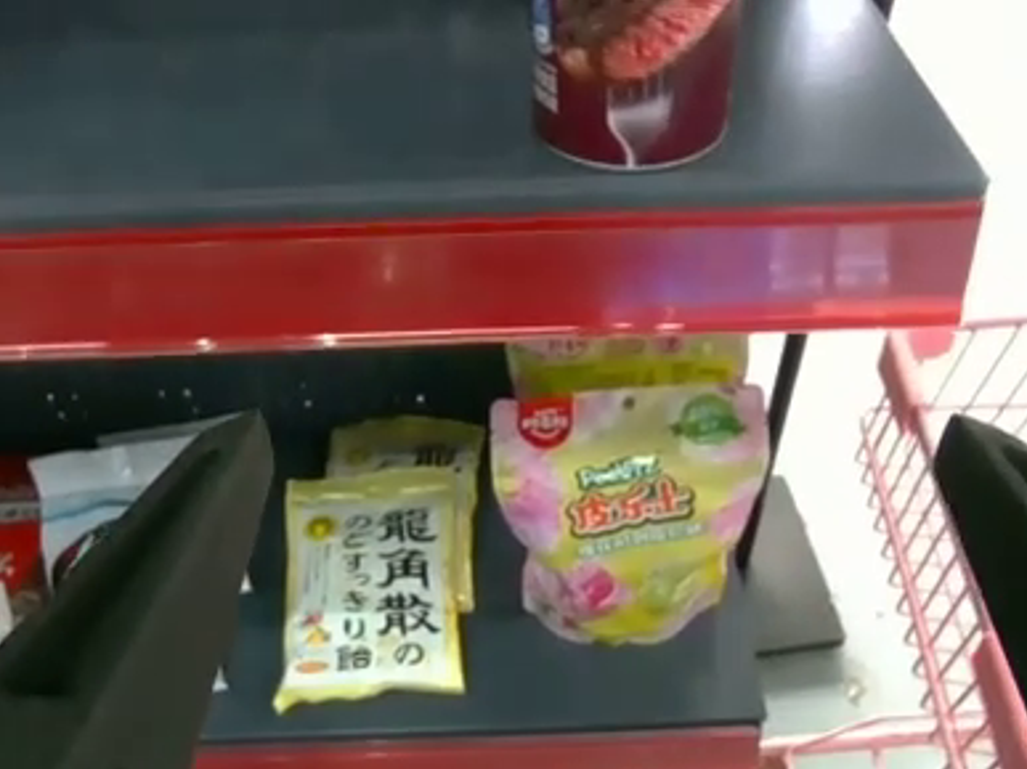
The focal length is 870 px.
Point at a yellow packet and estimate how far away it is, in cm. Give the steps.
Pixel: (372, 616)
Edges: (288, 593), (449, 586)
Span in pixels = sqrt((449 - 288)^2 + (593 - 586)^2) = 161 px
Physical span: about 12.0 cm
Distance = focal length * physical span / span in pixels = 870 * 12.0 / 161 = 64.8 cm
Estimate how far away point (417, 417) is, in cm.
75.0
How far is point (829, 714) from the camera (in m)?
1.13
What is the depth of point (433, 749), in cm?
60.7
